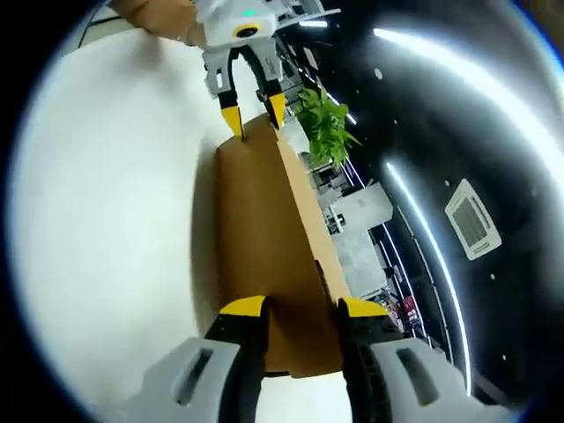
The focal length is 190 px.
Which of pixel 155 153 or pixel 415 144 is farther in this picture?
pixel 415 144

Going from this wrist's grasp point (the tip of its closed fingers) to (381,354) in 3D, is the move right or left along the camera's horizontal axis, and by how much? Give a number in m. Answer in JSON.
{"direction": "right", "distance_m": 0.020}

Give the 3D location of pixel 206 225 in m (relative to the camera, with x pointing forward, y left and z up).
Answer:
(0.176, 0.095, -0.011)

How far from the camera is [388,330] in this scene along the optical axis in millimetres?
67

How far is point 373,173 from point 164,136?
507.8cm

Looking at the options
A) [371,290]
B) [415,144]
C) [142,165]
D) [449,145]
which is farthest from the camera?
[415,144]

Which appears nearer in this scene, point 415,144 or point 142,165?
point 142,165

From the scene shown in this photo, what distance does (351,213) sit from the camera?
5.200 metres

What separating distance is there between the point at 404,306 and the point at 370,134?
3.898 m

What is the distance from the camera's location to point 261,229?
152 mm

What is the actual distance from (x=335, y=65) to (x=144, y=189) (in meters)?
5.214

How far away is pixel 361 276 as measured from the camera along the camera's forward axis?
1.094m

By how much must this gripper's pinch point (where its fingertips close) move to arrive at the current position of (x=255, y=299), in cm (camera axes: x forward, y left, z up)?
(-2.4, 3.8, 0.3)

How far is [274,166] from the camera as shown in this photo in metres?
0.174

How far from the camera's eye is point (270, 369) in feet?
0.320

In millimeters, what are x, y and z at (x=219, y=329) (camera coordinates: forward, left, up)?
(68, 36, -53)

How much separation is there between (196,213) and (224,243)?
4.3 centimetres

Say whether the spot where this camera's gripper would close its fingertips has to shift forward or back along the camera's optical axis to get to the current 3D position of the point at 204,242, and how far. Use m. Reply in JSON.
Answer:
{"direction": "forward", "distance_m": 0.035}

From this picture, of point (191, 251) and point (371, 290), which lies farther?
point (371, 290)

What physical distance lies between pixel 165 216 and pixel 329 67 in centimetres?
560.1

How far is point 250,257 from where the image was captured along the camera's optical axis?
0.145 m

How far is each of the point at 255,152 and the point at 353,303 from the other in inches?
7.04

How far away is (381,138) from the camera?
3660 mm

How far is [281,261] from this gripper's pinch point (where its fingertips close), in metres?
0.032

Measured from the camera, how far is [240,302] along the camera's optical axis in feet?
0.320

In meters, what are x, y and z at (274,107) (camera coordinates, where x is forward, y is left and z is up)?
(0.203, 0.029, 0.134)

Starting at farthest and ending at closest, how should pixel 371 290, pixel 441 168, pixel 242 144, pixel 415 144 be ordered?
1. pixel 415 144
2. pixel 441 168
3. pixel 371 290
4. pixel 242 144
